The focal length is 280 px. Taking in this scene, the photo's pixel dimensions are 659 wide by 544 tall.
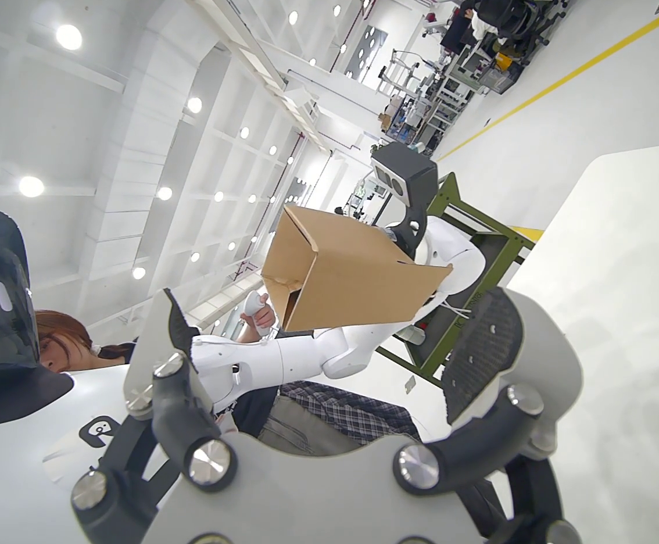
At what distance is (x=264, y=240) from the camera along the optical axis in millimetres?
6714

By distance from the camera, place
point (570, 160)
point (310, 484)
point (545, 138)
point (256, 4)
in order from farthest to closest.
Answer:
point (256, 4) > point (545, 138) > point (570, 160) > point (310, 484)

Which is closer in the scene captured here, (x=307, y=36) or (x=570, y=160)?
(x=570, y=160)

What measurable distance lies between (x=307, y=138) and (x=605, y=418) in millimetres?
6860

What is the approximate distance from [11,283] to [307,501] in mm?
473

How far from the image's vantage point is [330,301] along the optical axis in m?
0.233

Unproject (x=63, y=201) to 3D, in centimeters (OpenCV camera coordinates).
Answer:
(-348.3, -91.5, 340.1)

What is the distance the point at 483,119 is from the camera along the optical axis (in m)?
3.652

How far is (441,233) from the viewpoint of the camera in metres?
0.372

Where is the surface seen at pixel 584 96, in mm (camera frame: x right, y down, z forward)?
(1643, -1130, 1685)

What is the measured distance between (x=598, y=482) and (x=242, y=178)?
20.201ft

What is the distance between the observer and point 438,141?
5222 mm

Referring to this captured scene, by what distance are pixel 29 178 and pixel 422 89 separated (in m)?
5.982

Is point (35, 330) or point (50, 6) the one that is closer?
point (35, 330)

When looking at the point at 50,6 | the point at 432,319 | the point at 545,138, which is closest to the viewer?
the point at 432,319

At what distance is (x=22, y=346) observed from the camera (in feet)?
1.050

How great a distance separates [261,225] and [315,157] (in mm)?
2058

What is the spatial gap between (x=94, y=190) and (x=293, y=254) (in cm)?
478.8

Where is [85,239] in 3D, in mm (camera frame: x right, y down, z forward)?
(-3556, -465, 3839)

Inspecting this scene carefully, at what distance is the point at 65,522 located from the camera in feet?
0.624

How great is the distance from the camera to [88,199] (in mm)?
3666

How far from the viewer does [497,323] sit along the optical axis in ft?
0.287
